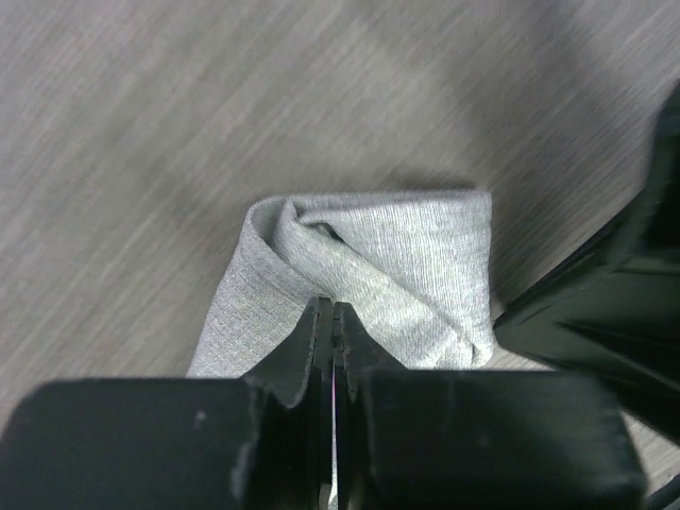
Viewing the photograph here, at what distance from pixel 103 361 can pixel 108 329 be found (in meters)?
0.015

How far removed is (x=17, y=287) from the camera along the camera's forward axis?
16.2 centimetres

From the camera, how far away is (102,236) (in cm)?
15.9

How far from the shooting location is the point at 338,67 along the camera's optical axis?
0.150m

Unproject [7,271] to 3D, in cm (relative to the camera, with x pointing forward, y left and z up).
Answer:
(16.0, 12.9, -0.6)

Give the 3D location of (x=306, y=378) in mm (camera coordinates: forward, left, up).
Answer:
(78, 6, -23)

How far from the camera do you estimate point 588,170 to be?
0.557 ft

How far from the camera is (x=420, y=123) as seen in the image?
0.519ft

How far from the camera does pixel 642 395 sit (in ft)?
0.429

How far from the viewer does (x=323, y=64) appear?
14.9 centimetres

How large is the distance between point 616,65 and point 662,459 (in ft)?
0.669

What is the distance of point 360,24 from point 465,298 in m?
0.102

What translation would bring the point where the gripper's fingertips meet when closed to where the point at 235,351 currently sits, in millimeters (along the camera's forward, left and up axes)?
(7, 36, -17)

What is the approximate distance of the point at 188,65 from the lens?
145 millimetres

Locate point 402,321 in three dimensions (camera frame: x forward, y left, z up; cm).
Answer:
(15.3, -2.2, -2.3)

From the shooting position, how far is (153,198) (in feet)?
0.515

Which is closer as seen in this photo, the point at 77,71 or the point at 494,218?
the point at 77,71

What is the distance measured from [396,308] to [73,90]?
0.449ft

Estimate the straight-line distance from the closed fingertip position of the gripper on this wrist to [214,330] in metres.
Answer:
0.046

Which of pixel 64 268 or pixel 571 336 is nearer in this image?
pixel 571 336

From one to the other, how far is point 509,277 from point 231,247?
11.8 cm

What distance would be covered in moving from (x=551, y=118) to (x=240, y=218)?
128 mm

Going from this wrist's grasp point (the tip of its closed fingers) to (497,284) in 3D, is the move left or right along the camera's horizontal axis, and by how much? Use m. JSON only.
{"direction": "right", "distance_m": 0.071}

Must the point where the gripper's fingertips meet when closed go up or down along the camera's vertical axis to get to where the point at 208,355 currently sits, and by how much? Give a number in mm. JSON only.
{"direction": "down", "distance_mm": 20}
